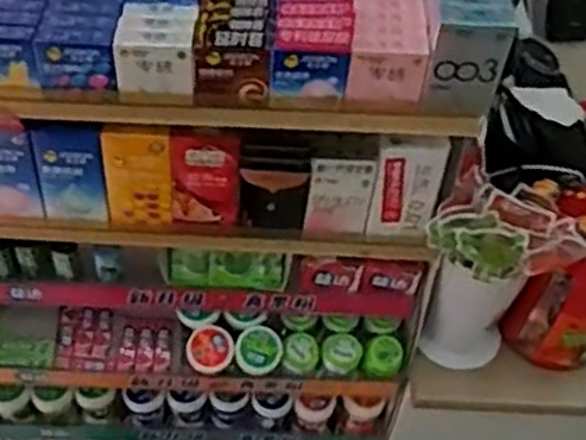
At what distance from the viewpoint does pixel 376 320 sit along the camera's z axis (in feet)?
3.308

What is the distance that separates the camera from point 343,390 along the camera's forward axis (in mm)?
1044

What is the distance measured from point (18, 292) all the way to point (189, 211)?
25.0 centimetres

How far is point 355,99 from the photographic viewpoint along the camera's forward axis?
2.355ft

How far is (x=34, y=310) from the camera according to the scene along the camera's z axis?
1.023 metres

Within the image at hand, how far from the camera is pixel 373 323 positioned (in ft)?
3.308

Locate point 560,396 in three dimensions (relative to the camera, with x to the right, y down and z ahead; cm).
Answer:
(31.8, 21.1, 99.5)

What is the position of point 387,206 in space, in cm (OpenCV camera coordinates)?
(9.2, -1.3, 81.8)

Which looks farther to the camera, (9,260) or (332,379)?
(332,379)

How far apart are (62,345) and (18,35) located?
457 millimetres

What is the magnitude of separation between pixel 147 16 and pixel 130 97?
0.227ft

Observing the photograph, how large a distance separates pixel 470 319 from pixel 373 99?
336 mm

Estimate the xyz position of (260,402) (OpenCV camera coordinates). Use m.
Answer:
(-0.044, 0.241, 1.073)

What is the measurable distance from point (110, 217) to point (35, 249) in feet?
0.423

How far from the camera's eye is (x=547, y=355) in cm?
97.4

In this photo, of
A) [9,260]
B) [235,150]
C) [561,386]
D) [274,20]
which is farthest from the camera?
[561,386]

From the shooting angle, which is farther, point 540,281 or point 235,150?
point 540,281

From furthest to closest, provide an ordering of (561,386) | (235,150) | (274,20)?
(561,386) → (235,150) → (274,20)

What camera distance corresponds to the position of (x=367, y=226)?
0.837 m

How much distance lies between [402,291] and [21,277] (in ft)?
1.422

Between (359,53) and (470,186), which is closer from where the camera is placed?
(359,53)

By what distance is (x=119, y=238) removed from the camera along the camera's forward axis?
86.7 cm

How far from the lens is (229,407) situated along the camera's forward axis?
1.085 metres
